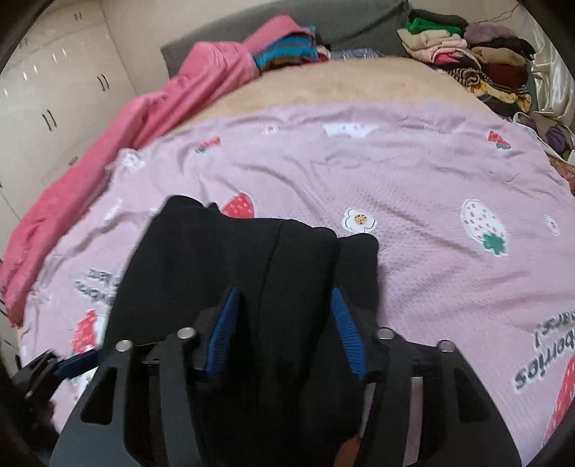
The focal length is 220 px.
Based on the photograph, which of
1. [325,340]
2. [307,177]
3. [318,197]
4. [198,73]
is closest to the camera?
[325,340]

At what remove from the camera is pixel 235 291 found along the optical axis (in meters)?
0.113

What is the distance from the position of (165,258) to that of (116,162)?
1.989 feet

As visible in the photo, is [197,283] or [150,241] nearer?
[197,283]

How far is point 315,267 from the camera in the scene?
0.131m

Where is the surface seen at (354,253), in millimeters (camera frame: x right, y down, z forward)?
(46, 12, 143)

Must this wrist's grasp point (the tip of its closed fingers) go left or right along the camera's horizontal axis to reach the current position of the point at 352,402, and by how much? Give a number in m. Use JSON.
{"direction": "right", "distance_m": 0.033}

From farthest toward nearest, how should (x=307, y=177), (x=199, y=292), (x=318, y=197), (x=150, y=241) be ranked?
1. (x=307, y=177)
2. (x=318, y=197)
3. (x=150, y=241)
4. (x=199, y=292)

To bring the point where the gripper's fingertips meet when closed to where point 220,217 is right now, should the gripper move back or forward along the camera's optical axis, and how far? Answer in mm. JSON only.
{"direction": "forward", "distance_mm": 61}

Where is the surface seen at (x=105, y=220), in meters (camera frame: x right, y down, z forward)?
(-0.348, -0.029, 0.320)

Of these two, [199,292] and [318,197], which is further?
[318,197]

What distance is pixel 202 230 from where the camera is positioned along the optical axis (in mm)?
181

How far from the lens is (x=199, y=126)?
0.506 meters

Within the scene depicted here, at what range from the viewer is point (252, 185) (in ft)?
0.903

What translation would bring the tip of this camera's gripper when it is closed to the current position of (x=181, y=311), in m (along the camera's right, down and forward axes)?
(-0.074, 0.017, 0.006)

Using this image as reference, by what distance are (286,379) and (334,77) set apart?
946 millimetres

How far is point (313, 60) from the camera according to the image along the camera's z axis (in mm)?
1041

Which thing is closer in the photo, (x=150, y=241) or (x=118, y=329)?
(x=118, y=329)

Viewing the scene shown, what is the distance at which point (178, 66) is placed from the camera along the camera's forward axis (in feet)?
4.614

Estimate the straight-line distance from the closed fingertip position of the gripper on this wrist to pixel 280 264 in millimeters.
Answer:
20

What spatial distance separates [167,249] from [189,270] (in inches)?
1.49

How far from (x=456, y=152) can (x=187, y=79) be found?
1248 millimetres

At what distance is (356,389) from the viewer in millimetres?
89

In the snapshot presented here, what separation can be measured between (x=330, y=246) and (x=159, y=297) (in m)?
0.132

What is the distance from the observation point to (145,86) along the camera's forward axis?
5.716 feet

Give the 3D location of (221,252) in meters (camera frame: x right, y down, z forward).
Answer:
(-0.048, 0.012, 0.160)

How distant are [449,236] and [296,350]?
169 millimetres
